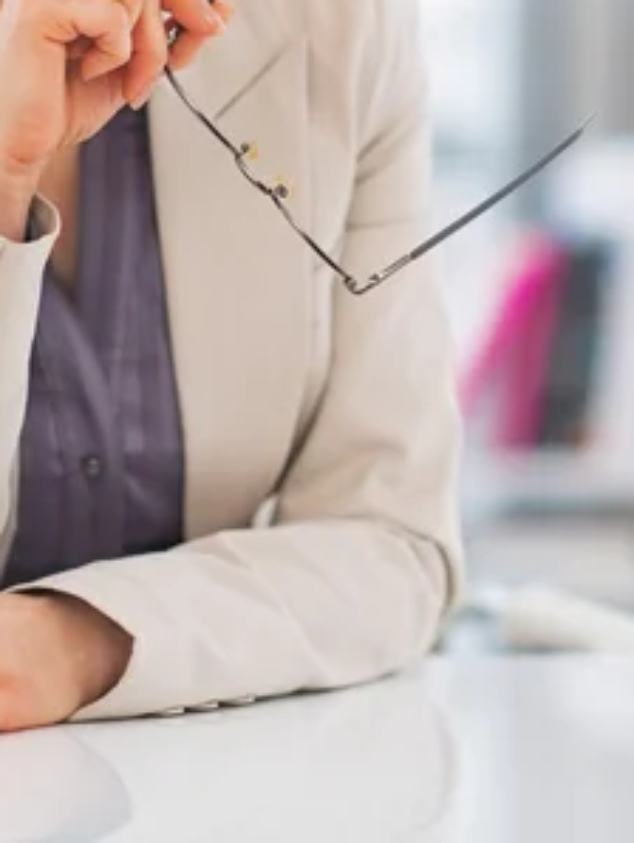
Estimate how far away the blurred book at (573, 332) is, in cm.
304.1
